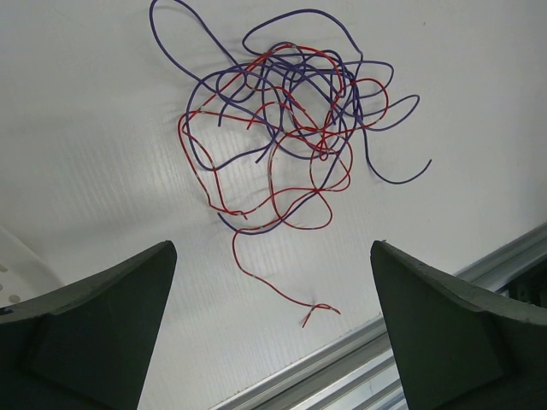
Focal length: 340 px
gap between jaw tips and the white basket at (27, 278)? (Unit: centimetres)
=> 16.0 centimetres in a straight line.
